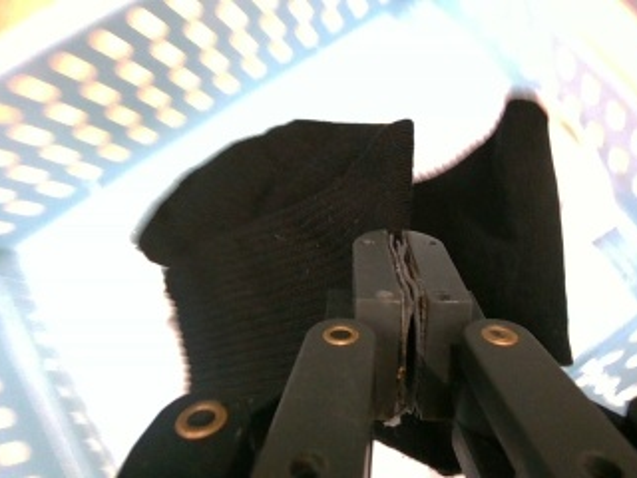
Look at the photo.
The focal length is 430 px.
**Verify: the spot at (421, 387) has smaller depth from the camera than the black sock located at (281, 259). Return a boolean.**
True

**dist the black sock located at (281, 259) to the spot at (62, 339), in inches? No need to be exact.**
4 in

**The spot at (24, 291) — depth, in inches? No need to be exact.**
8 in

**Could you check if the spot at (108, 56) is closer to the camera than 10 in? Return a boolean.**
True

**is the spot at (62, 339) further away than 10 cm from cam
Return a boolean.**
True

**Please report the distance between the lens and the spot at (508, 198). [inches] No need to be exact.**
6 in

